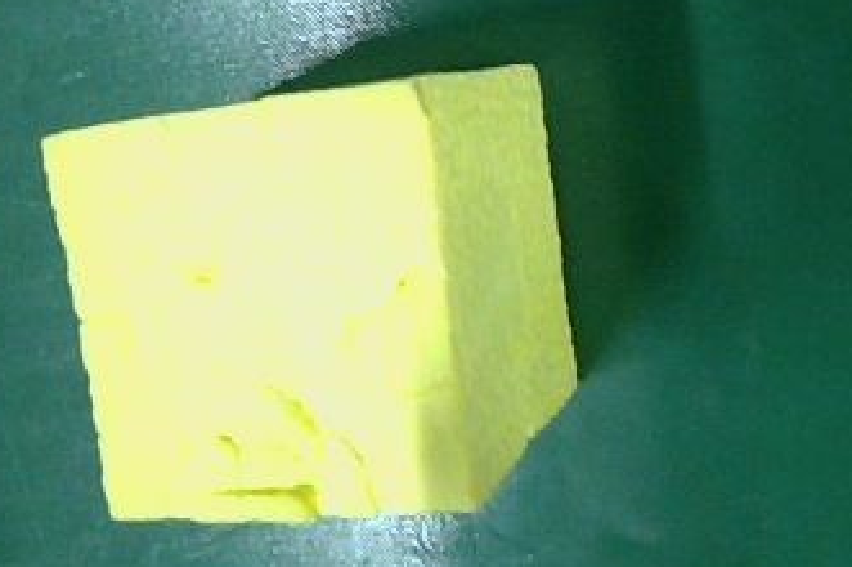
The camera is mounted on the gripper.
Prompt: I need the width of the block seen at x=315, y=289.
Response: 3.1 inches

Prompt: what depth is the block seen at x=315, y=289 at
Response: 6.4 inches

